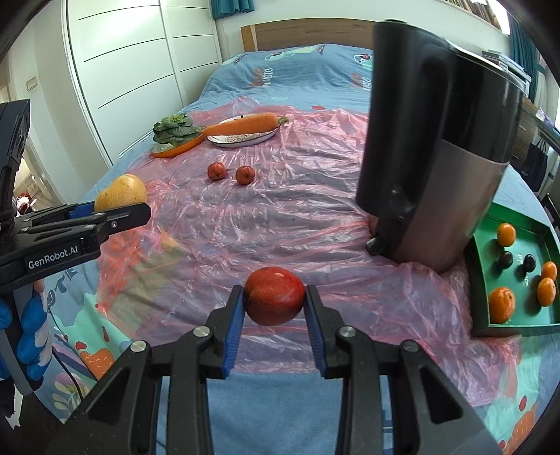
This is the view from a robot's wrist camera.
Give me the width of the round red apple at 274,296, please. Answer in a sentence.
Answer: A gripper closing on the round red apple at 274,296 needs an opening of about 3.1 cm.
